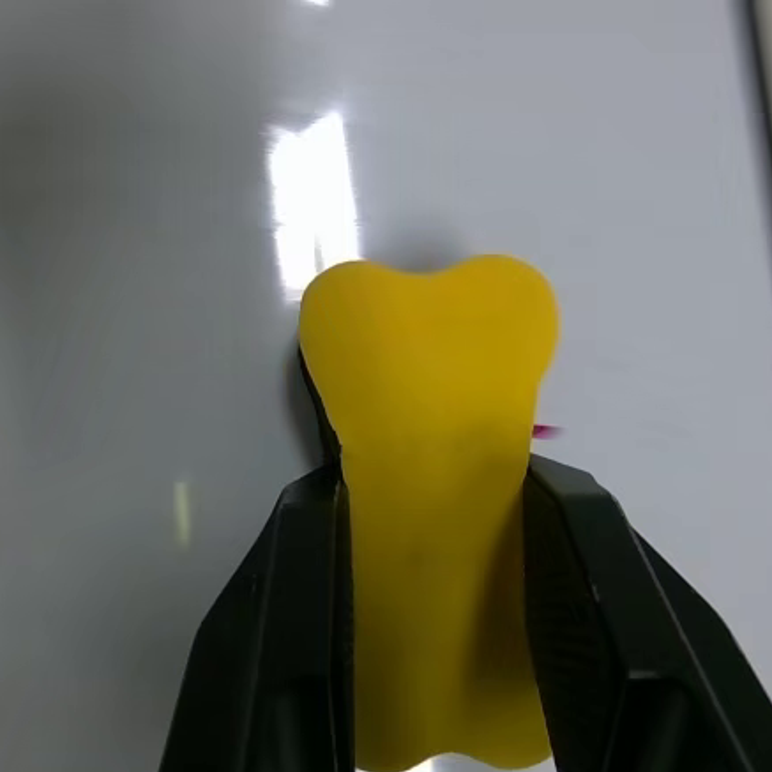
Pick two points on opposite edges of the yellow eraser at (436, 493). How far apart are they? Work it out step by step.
Actual size ~ 6.3 cm
Edges: (425, 272), (449, 750)
Apparent size = sqrt((449 - 425)**2 + (750 - 272)**2) = 479 px
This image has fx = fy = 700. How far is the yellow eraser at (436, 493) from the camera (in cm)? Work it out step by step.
Distance from the camera = focal length * actual size / apparent size = 700 * 6.3 / 479 = 9.2 cm
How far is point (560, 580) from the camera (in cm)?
7.5
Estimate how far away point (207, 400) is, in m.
0.11
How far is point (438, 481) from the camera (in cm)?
8.8
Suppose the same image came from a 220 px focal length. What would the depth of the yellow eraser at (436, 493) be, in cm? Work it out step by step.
Distance from the camera = focal length * actual size / apparent size = 220 * 6.3 / 479 = 2.9 cm
